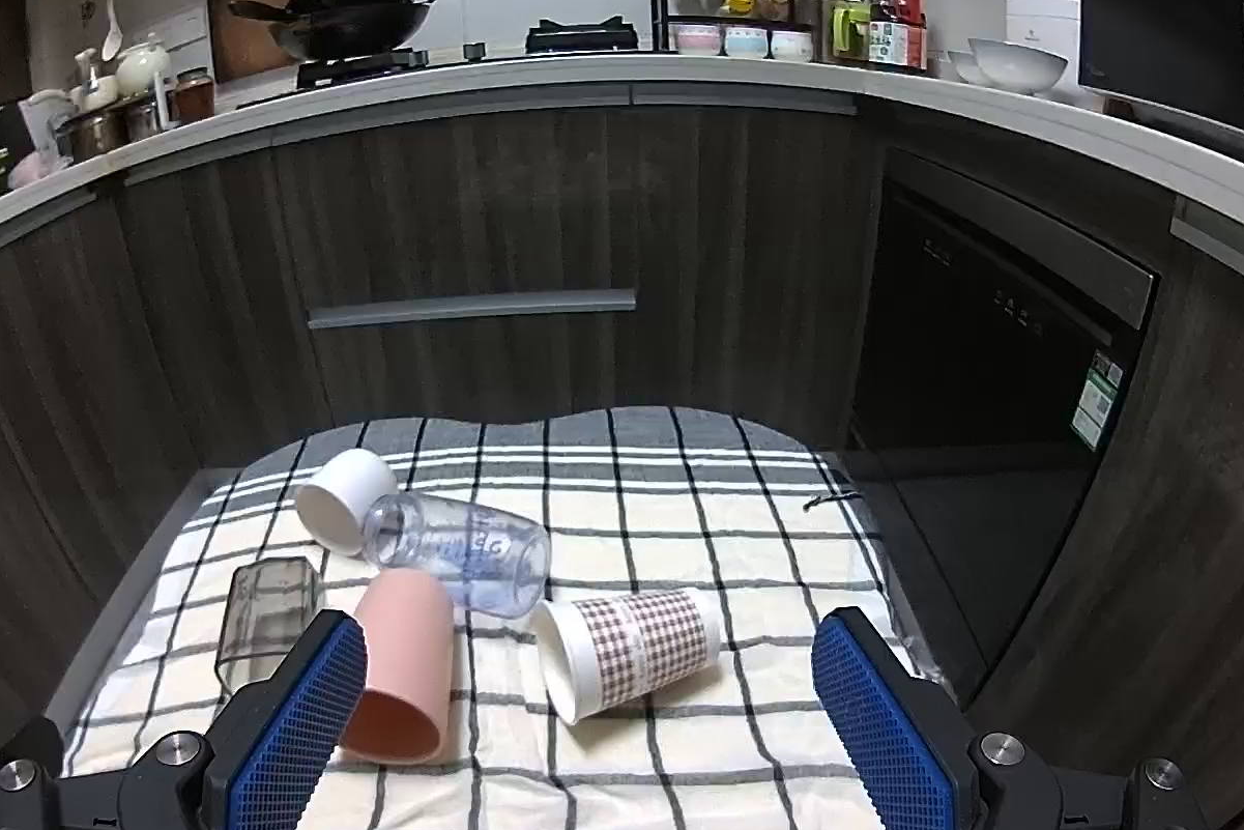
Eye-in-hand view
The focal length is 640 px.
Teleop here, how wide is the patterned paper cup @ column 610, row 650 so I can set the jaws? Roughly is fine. Approximately 57 mm
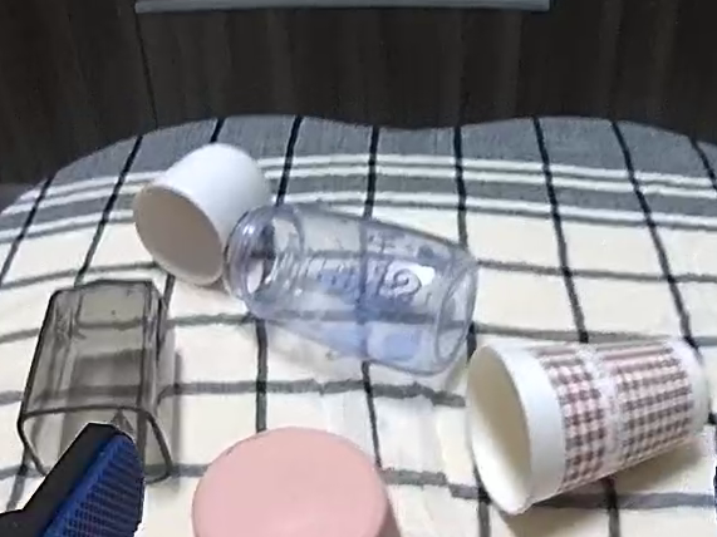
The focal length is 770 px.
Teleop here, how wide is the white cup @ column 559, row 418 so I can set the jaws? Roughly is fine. Approximately 57 mm
